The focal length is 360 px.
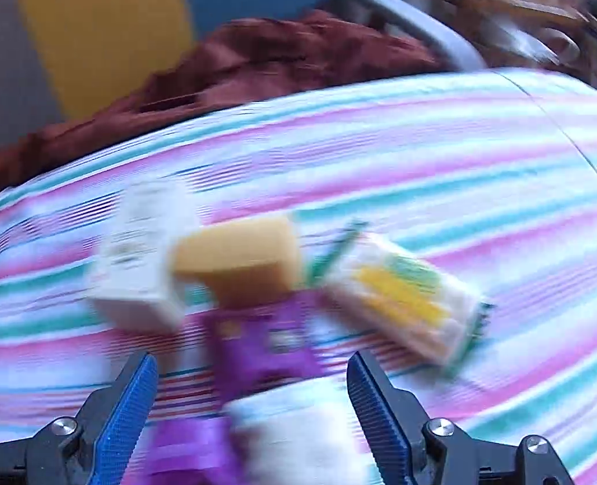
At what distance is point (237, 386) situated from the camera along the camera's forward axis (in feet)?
0.56

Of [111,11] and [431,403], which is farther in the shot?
[111,11]

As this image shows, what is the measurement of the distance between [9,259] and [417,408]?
35.7 cm

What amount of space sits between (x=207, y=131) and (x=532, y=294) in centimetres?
31.9

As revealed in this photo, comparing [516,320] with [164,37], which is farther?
[164,37]

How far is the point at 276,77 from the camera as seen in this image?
0.47 m

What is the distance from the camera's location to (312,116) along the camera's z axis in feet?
1.10

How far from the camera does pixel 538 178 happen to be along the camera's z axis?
271mm

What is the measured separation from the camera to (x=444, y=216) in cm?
25.4

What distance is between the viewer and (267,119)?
1.110ft

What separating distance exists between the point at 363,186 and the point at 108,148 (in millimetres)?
276

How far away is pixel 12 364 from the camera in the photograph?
0.644 feet

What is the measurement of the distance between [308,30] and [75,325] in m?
0.52

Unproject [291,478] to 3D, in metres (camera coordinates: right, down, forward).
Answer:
(0.000, 0.099, 0.126)

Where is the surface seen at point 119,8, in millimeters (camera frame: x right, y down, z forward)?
(-377, -536, 599)

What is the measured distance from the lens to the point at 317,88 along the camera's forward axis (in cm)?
49.4

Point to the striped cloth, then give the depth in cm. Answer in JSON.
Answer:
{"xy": [520, 215], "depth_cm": 24.9}

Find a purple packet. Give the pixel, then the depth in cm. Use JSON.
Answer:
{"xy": [259, 348], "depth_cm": 17.5}

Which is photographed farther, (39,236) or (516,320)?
(39,236)
